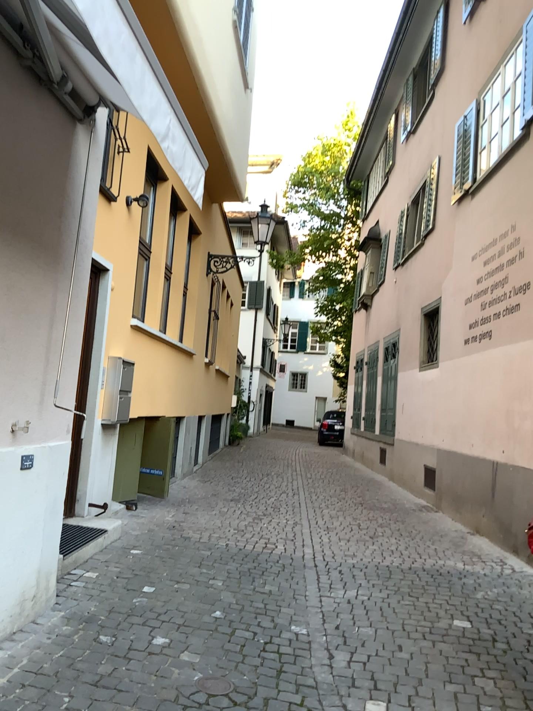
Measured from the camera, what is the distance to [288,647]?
3.41 m

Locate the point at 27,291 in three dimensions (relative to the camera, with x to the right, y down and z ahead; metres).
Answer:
(-1.23, -0.29, 3.06)

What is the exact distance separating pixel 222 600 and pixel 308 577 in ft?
2.93

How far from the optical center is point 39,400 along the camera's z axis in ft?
10.6

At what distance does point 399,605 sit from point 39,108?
154 inches

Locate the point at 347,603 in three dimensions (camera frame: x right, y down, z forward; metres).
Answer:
(0.58, 1.81, 4.20)

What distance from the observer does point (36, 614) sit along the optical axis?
3.29 meters

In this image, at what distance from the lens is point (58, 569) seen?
3.96 meters

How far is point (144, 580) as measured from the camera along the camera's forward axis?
4.11m

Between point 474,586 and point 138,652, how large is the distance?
2.81 meters

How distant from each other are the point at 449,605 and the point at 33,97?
419 cm

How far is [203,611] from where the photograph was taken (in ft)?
12.3

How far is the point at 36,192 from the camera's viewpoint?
305 cm

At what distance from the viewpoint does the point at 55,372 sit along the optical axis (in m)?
3.38

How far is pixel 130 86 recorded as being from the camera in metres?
2.14

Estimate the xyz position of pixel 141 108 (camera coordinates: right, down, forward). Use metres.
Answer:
(-0.48, -0.93, 2.30)
